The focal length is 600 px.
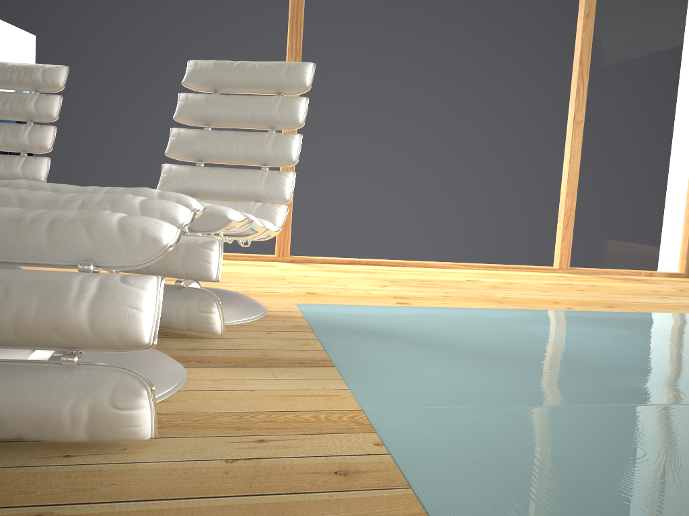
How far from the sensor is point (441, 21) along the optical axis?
12.0ft

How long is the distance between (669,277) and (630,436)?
3.34 meters

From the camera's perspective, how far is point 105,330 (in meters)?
0.95

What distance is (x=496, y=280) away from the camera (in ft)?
11.2

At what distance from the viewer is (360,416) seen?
4.06 ft

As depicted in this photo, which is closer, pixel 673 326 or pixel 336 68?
pixel 673 326

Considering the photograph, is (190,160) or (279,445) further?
(190,160)

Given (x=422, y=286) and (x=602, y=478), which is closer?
(x=602, y=478)

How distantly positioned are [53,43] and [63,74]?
50 centimetres

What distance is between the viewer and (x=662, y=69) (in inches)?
158

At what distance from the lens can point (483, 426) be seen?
1.22 metres

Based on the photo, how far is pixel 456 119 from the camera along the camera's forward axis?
374cm

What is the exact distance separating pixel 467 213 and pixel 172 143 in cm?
207

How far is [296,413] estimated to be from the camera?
1230 mm

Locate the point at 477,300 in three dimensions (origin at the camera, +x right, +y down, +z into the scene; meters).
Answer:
(0.60, 0.28, 2.71)

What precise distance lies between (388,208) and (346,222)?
28 cm

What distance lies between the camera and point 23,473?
0.92 m

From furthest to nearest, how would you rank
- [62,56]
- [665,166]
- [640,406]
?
[665,166], [62,56], [640,406]

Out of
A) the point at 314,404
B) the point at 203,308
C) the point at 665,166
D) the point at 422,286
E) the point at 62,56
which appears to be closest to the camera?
the point at 314,404

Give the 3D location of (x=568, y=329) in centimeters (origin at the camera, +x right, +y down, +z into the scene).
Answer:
(84, 33, 222)

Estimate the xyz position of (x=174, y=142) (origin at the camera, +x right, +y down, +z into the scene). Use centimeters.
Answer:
(-68, -39, 239)

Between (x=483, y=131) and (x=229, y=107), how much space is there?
1.95 m

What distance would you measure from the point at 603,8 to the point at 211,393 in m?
3.72
